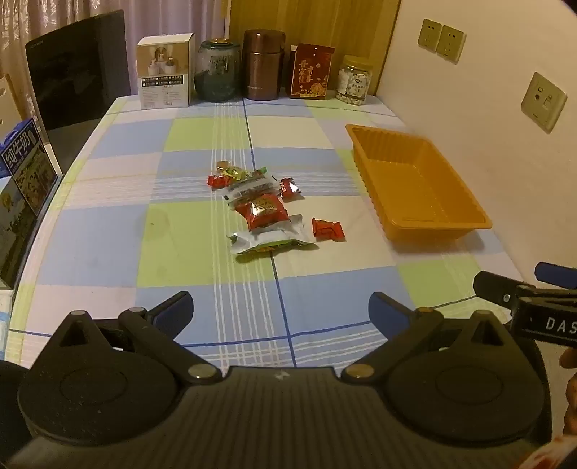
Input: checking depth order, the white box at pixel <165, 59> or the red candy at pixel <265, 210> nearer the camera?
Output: red candy
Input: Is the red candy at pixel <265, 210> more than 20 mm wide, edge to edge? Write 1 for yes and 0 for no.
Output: 1
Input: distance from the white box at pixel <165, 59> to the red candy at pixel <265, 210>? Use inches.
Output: 19
